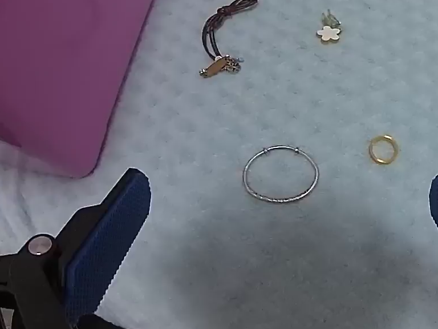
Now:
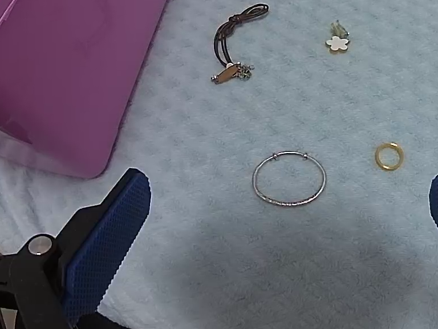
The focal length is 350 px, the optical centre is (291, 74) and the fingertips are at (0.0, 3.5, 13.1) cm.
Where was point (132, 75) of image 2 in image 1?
[119, 72]
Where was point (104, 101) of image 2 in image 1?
[91, 99]
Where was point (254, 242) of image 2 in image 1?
[246, 240]
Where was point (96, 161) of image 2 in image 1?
[85, 160]
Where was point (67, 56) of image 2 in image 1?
[50, 54]
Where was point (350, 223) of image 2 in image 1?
[343, 220]
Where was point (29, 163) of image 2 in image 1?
[20, 164]
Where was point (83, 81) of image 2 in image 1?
[69, 79]
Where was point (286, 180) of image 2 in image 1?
[277, 175]
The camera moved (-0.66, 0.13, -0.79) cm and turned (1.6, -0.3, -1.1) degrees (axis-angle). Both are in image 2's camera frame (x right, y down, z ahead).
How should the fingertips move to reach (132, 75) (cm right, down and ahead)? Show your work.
Match in image 1: (119, 72)
Lens distortion: too large to triangulate
Depth by eye ≈ 28.6 cm
Right of the camera ≈ -14.0 cm
Down from the camera ≈ 0.1 cm
From the fingertips = (right, down, depth) - fingertips = (-14.0, 0.1, 28.6) - (0.0, 3.5, 13.1) = (-14.0, -3.4, 15.5) cm
Between the fingers? no
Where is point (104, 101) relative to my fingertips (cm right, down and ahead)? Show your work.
Match in image 1: (91, 99)
Lens distortion: too large to triangulate
Depth by eye ≈ 24.3 cm
Right of the camera ≈ -14.4 cm
Down from the camera ≈ 2.1 cm
From the fingertips = (right, down, depth) - fingertips = (-14.4, 2.1, 24.3) - (0.0, 3.5, 13.1) = (-14.4, -1.4, 11.2) cm
Between the fingers? no
